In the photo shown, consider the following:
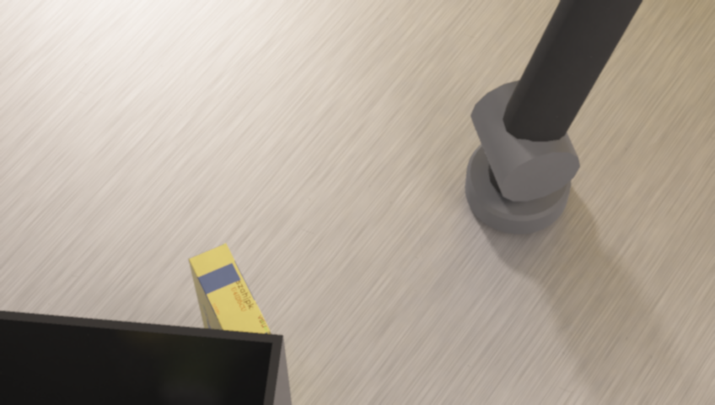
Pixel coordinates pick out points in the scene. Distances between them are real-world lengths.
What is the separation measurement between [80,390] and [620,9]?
598mm

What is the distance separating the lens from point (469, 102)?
5.132 feet

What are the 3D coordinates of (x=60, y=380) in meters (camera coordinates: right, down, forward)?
(-0.272, 0.162, 1.286)

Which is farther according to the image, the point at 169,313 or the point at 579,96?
the point at 169,313

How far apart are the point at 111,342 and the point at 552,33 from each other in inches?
18.91

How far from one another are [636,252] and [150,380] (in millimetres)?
527

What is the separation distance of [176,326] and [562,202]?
1.547 feet

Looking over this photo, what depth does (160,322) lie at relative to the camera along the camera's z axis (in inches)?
56.16

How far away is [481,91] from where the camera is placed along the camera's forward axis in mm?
1572

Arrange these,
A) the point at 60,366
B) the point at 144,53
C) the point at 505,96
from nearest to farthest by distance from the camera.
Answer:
the point at 60,366 < the point at 505,96 < the point at 144,53

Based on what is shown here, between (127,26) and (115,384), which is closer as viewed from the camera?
(115,384)

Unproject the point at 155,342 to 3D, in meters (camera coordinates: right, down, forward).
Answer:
(-0.171, 0.118, 1.194)

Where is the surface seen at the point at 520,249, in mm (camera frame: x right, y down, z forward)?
(170, 49, 1467)

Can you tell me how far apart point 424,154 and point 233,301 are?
0.37m

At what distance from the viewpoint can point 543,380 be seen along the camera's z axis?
1.39 m

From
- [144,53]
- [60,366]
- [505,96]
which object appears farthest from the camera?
[144,53]

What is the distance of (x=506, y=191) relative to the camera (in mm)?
1403

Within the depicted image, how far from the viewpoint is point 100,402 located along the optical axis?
1.32m

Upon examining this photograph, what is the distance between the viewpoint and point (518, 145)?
137.4 cm

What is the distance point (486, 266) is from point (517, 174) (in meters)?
0.12

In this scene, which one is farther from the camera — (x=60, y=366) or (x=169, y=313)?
(x=169, y=313)

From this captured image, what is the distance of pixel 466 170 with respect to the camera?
148.1 centimetres

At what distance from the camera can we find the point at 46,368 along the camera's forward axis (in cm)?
126.5
